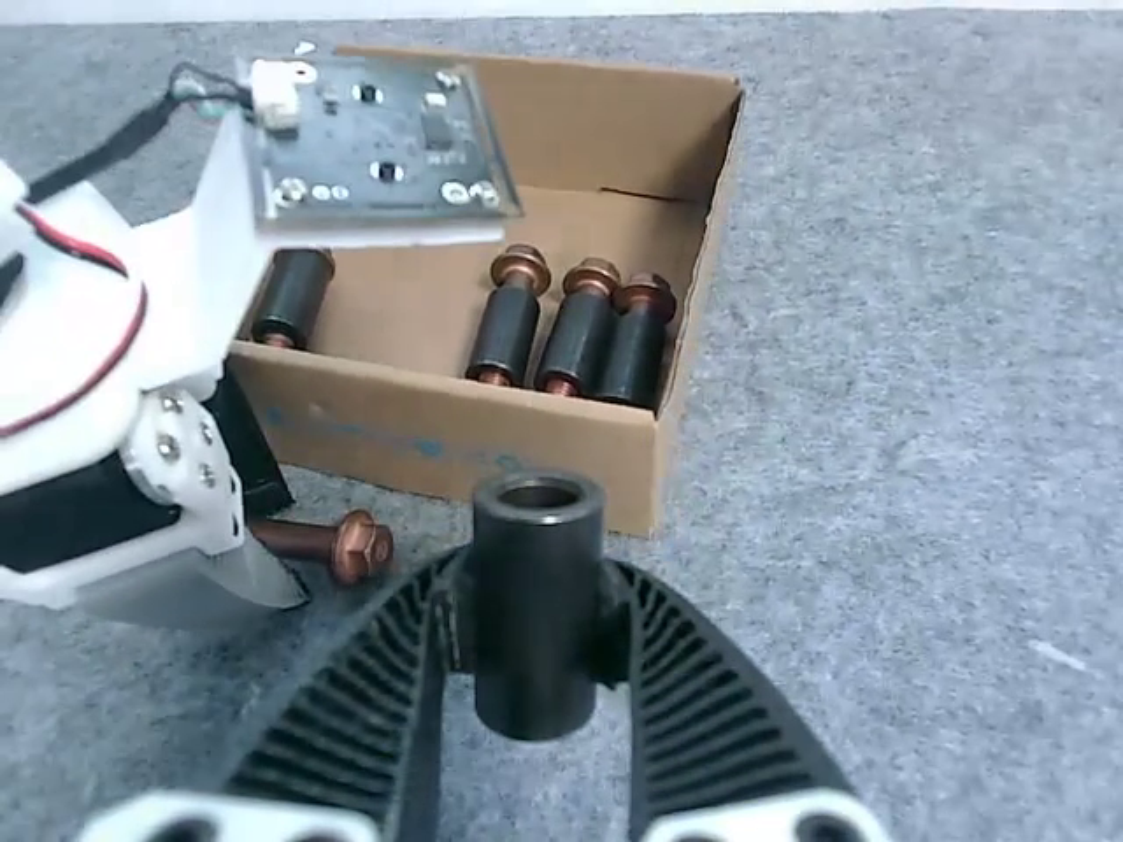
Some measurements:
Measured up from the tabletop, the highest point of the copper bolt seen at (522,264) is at 2.0 cm.
